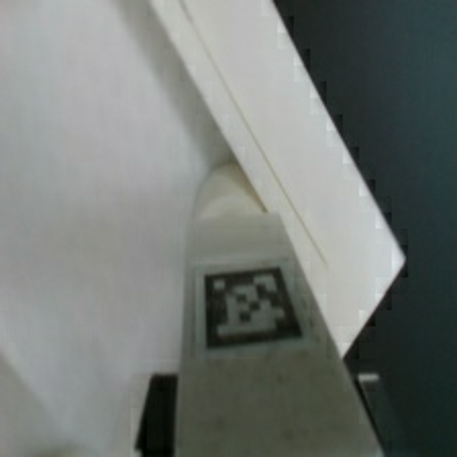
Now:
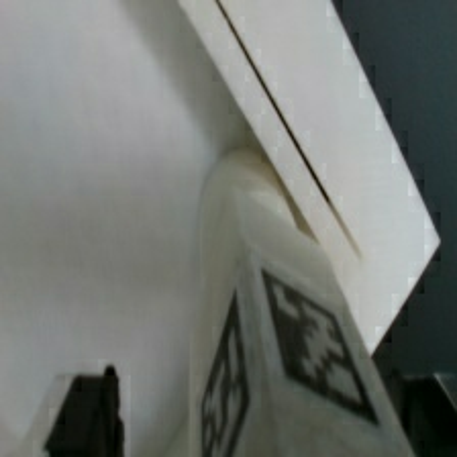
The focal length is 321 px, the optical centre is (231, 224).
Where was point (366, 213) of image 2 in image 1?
[330, 225]
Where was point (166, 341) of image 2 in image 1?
[160, 333]
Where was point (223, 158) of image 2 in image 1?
[210, 170]
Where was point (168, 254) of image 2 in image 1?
[162, 252]
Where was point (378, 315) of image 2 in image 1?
[346, 325]
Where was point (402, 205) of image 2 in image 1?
[366, 221]
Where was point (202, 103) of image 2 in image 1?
[193, 120]
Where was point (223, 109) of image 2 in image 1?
[211, 127]
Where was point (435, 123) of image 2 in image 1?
[417, 154]
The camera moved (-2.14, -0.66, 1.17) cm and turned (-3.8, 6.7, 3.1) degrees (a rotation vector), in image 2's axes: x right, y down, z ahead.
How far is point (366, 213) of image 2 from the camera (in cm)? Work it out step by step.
Same point in image 1: (330, 225)
Lens distortion: small
With the camera's turn undone = (330, 225) rotated by (3.8, -6.7, -3.1) degrees = (290, 200)
Disparity in x = 290 - 366 = -76 px
Pixels from centre = 290 - 231 = 59 px
Depth = (focal length × move right - pixels from centre × move ahead) / disparity = (321 × (-2.14) - 59 × 1.17) / (-76) = (-686.94 - 69.03) / (-76) = -755.97 / (-76) = 9.9 cm
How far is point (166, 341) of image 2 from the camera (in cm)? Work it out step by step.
Same point in image 1: (160, 333)
Lens distortion: small, but non-square pixels can throw off triangulation
Depth by eye ≈ 13.1 cm
